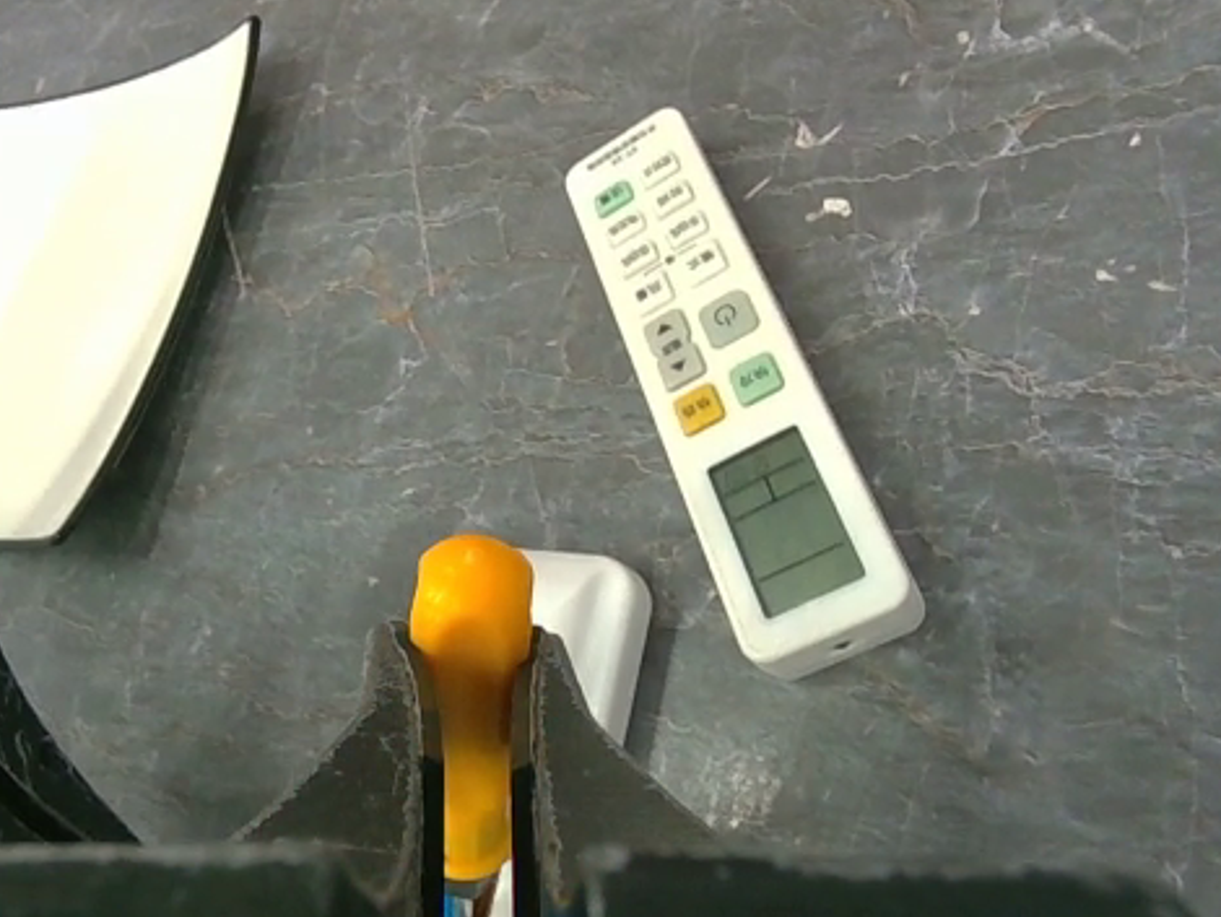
sensor-to-remote control at [809, 570] distance (mm): 204
the remote control at [809, 570] real width (mm): 34
